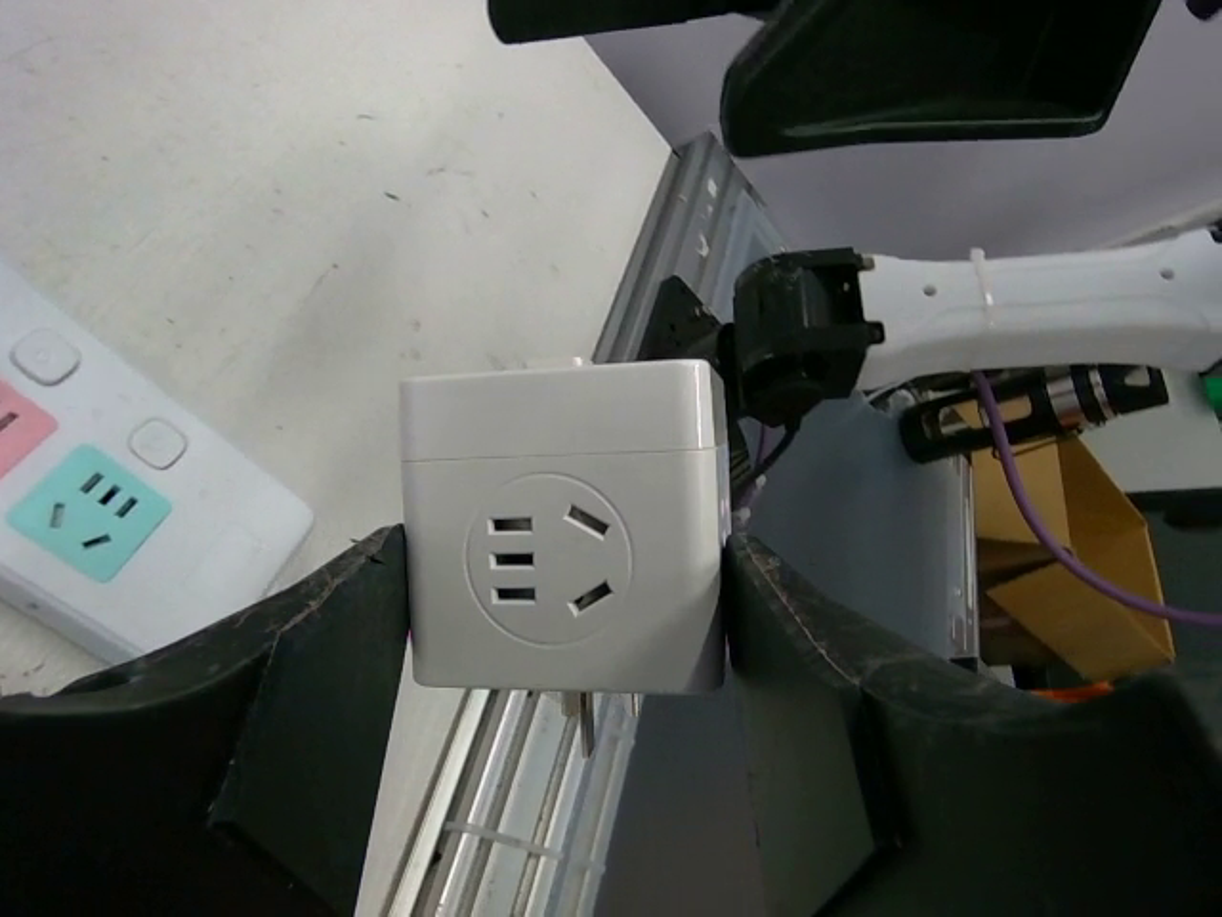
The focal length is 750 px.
Ranking the white power strip at [142, 530] and the white cube adapter plug by distance from the camera, which comes out farther? The white power strip.
Quick one: is the white cube adapter plug under 13 cm wide? Yes or no? Yes.
